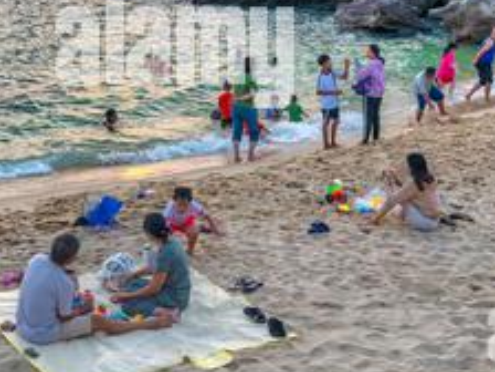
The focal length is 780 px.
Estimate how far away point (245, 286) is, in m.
7.17
